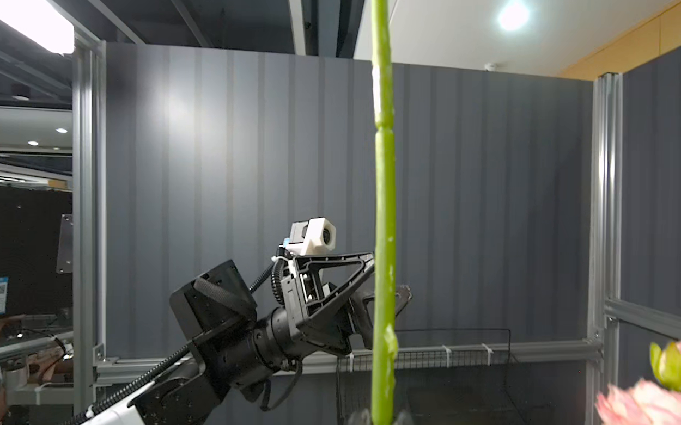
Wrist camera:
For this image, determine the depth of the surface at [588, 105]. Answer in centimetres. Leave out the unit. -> 76.1
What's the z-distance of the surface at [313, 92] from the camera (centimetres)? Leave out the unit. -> 72.7
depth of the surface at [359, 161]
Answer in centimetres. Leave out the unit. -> 73.3
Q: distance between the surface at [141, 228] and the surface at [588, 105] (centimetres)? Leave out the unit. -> 94.0
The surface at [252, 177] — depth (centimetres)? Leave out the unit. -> 72.4
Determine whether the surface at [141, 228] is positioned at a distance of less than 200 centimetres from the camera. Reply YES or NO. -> YES
